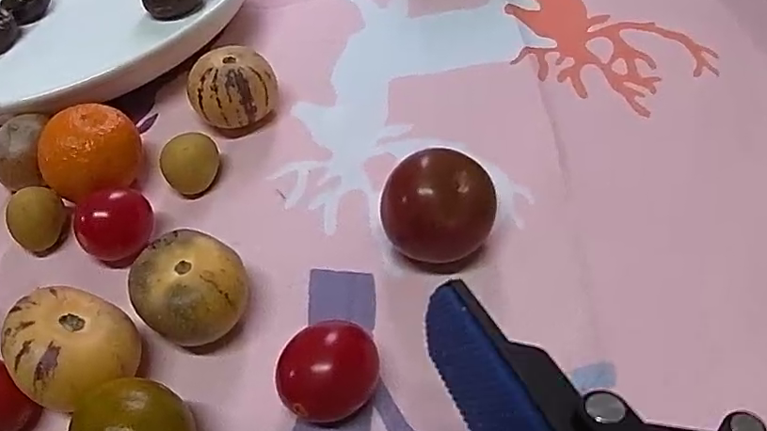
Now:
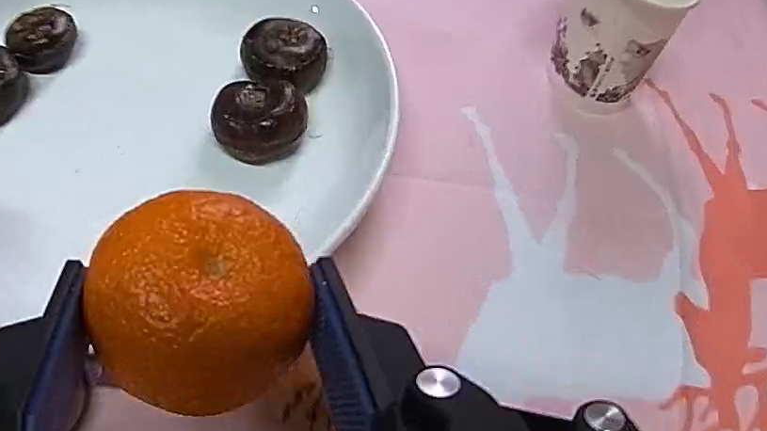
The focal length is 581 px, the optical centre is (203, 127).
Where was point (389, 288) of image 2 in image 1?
[274, 56]
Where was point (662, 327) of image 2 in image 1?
[498, 25]
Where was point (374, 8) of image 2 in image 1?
out of view
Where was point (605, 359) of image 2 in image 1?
[452, 49]
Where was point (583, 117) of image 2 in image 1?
out of view
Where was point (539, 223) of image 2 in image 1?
[383, 1]
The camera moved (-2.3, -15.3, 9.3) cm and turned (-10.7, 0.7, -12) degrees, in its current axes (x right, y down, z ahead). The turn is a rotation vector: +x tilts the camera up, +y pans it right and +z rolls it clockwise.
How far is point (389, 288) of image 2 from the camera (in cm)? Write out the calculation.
Match in image 1: (274, 56)
Lens distortion: too large to triangulate
Depth ≈ 21.3 cm
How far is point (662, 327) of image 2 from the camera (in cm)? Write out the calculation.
Match in image 1: (498, 25)
Lens distortion: too large to triangulate
Depth ≈ 17.2 cm
